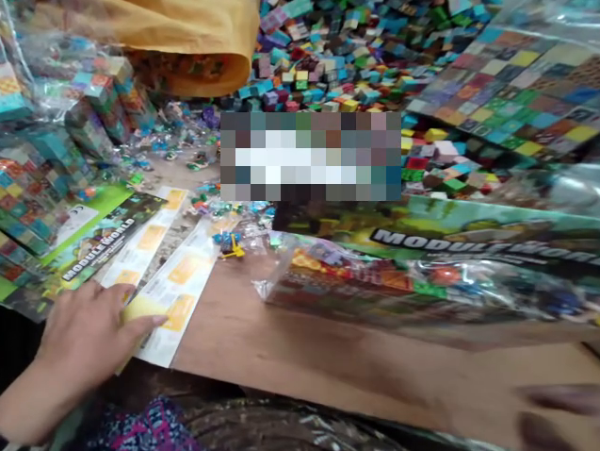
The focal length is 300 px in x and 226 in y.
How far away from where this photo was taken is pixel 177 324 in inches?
11.79

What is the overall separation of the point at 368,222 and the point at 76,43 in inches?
15.48

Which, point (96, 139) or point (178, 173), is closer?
point (96, 139)

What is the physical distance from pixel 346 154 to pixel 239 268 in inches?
15.07

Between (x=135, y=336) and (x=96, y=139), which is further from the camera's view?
(x=96, y=139)

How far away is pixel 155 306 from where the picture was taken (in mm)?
310

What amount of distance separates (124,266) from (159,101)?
0.34 m

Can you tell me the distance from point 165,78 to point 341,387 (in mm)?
572

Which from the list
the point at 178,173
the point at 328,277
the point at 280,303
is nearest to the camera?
the point at 328,277

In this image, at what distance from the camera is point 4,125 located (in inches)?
8.75

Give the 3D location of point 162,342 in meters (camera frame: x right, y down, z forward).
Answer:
(-0.136, 0.159, 0.288)

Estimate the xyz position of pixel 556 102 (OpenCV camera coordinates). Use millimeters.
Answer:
(301, -204, 483)

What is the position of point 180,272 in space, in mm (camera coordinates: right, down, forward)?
(-139, 75, 341)

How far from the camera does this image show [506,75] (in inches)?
19.27

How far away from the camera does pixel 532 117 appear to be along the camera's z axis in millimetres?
500

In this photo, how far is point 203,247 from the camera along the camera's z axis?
36.5 cm

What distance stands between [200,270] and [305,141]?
1.409 feet

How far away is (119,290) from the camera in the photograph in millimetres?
271

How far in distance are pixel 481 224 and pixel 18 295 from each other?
431 mm

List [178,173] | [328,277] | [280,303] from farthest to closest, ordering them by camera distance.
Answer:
[178,173]
[280,303]
[328,277]

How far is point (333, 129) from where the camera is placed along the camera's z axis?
0.61 m

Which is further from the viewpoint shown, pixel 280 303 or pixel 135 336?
pixel 280 303

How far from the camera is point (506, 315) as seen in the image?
259 mm
